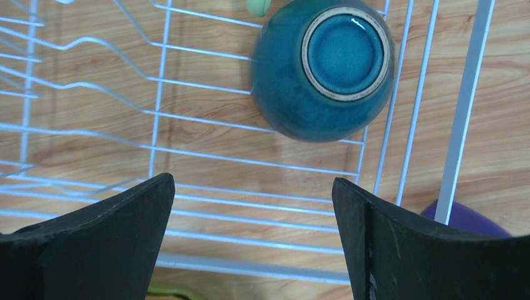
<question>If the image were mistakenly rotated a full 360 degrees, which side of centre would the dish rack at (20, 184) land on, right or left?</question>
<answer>left</answer>
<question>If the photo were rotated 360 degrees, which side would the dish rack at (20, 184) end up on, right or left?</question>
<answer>left</answer>
